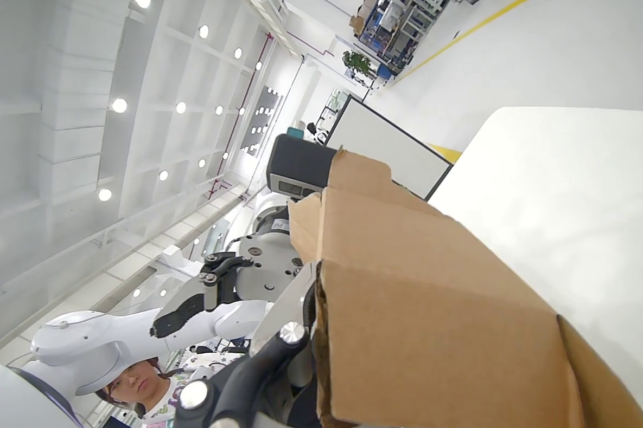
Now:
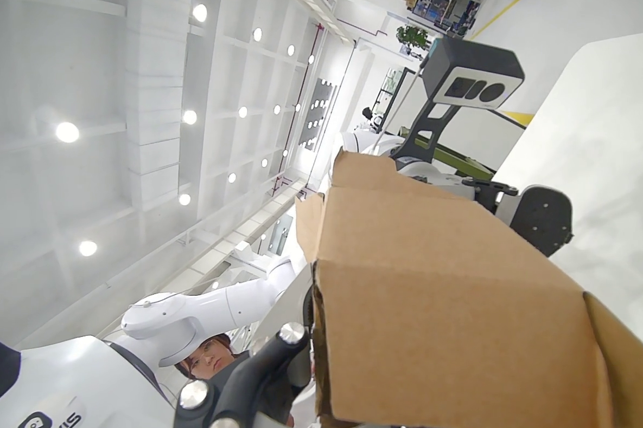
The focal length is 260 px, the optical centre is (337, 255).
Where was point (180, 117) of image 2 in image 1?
[108, 104]
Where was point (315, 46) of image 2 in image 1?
[263, 53]
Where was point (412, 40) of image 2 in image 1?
[356, 65]
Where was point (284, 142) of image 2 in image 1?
[225, 144]
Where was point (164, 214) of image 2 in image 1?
[77, 211]
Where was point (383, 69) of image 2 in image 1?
[329, 88]
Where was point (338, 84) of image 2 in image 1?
[284, 95]
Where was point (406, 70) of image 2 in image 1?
[350, 93]
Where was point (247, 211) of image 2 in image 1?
[178, 213]
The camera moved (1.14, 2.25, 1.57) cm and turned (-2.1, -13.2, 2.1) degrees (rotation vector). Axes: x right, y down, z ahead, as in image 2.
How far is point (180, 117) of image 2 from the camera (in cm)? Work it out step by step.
Match in image 1: (108, 104)
Lens distortion: too large to triangulate
Estimated depth: about 413.1 cm
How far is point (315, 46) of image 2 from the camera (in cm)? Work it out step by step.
Match in image 1: (263, 53)
Lens distortion: too large to triangulate
Estimated depth: about 553.5 cm
